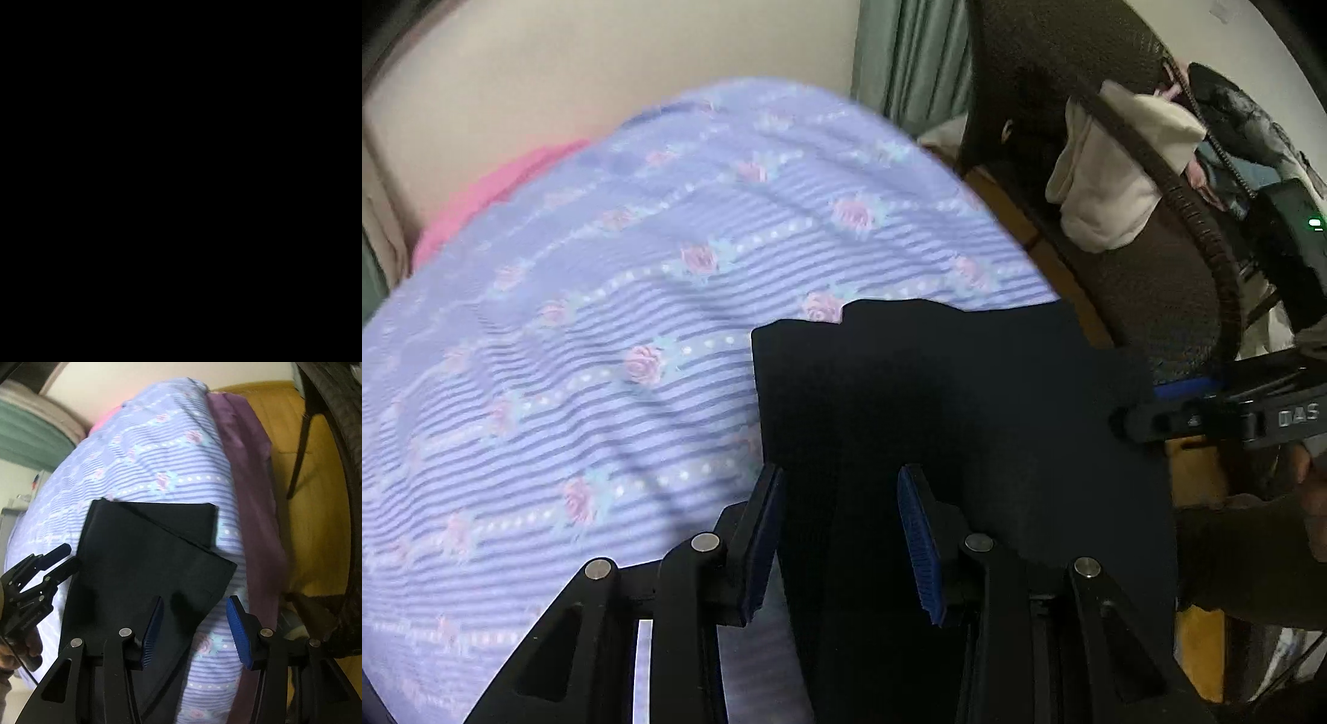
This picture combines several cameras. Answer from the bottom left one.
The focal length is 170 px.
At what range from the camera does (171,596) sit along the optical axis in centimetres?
14.6

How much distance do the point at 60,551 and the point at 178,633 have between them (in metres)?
0.173

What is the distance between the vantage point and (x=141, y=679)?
0.473 feet

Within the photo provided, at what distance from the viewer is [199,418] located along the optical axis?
0.575 ft

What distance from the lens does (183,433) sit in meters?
0.171

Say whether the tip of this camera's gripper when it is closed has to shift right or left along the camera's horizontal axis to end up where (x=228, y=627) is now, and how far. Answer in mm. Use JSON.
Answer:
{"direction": "right", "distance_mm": 31}

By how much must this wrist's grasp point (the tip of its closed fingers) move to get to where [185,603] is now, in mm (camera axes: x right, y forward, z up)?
(-7, 13, -7)

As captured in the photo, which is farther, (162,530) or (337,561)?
(337,561)

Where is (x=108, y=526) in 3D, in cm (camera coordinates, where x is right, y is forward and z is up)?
(-8.8, 19.6, 2.1)

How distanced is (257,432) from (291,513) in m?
0.378

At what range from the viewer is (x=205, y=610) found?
0.131 m

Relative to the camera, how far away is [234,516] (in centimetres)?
15.1

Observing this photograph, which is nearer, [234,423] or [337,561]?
[234,423]

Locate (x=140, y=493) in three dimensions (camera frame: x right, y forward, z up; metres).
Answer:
(-0.046, 0.186, 0.056)

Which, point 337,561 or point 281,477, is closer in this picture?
point 337,561

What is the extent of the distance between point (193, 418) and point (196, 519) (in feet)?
0.449

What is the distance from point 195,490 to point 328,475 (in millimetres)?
720

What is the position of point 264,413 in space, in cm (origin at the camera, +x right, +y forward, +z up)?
(45.5, 68.9, 75.7)

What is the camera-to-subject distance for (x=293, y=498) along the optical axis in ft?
1.832

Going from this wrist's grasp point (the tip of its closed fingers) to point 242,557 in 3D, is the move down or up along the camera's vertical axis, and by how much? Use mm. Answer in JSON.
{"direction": "up", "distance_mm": 32}

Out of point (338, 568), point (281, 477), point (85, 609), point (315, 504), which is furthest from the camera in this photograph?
point (281, 477)

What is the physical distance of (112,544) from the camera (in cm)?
18.7

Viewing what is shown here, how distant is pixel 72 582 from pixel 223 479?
0.241 m

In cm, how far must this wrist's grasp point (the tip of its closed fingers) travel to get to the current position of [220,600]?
2.7

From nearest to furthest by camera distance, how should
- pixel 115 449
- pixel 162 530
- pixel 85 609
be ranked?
pixel 162 530
pixel 85 609
pixel 115 449

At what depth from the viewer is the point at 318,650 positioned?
0.160ft

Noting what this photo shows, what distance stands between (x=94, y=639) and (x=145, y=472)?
0.719ft
